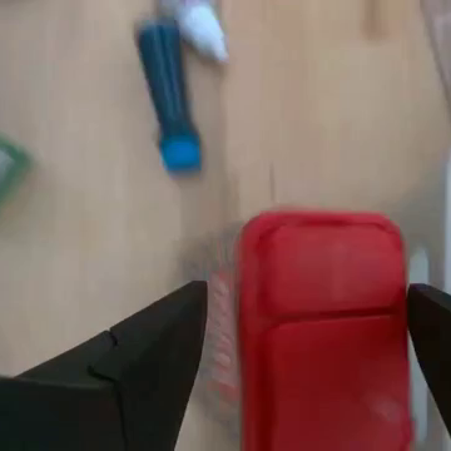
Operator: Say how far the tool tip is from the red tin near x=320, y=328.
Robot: 0.017 m.
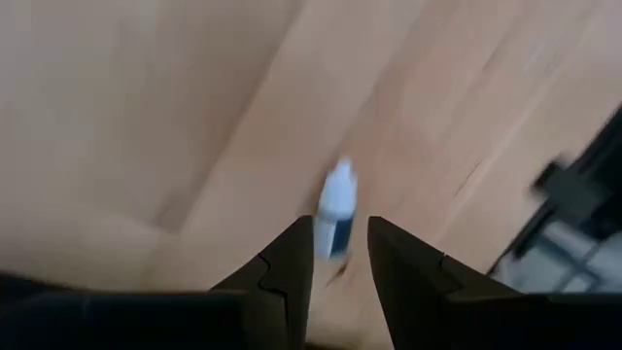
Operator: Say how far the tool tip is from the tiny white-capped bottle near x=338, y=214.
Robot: 0.060 m.
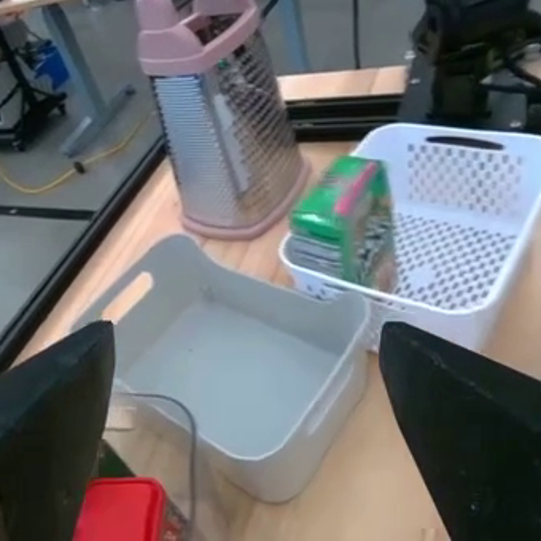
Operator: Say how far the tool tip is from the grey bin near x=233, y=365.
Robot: 0.323 m.
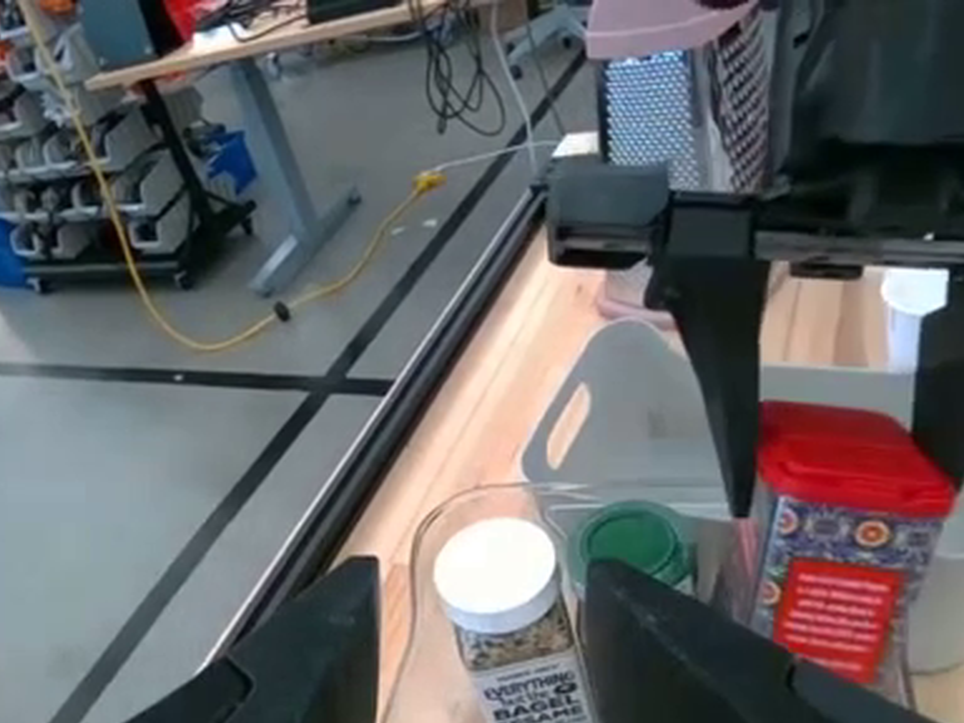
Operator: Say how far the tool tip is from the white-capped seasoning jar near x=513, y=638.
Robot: 0.187 m.
